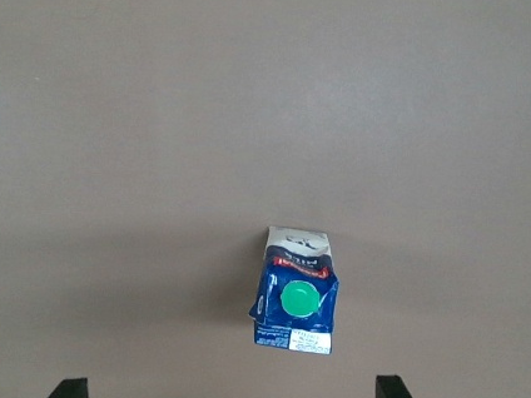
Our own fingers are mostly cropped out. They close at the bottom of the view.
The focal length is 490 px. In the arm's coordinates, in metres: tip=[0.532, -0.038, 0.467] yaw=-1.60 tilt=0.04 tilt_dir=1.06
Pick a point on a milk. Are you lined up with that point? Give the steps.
Milk: pixel (294, 307)
Where the gripper would land: (266, 219)
Gap right in the image ≈ 0.031 m
Gap up in the image ≈ -0.055 m
Image right, in the arm's axes = (cos(yaw), sin(yaw)) = (cos(-1.60), sin(-1.60)) = (-0.029, -1.000)
Image up, in the arm's axes = (-sin(yaw), cos(yaw)) = (1.000, -0.029)
Move = gap right × image right + gap up × image up = 0.031 × (-0.029, -1.000) + (-0.055) × (1.000, -0.029) = (-0.056, -0.029) m
Goal = tip + move = (0.532, -0.038) + (-0.056, -0.029) = (0.476, -0.067) m
Length of the move = √((-0.056)² + (-0.029)²) = 0.063 m
Lined up (within 0.02 m)? 0.063 ≥ 0.02, so no
